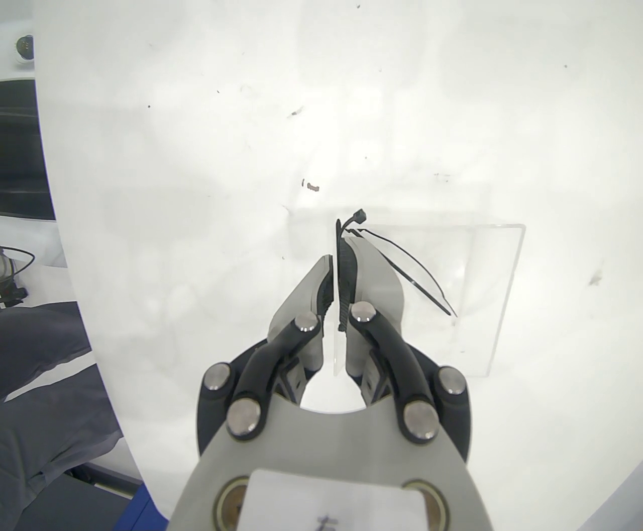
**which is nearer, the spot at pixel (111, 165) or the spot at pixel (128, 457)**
the spot at pixel (111, 165)

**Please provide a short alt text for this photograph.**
A grey and black robotic gripper holds a thin black cable and a clear panel above a white surface.

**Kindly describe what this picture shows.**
The picture shows a downward view of a two-fingered gripper over a white table, with a transparent rectangular sheet and thin black cable-like items at its fingertips and part of a person's dark grey clothing visible at the left.

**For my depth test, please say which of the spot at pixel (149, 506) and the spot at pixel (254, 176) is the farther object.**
the spot at pixel (149, 506)

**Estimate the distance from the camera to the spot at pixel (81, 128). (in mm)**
141 mm

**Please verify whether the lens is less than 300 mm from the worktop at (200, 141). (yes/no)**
yes

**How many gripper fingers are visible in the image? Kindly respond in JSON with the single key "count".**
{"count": 2}

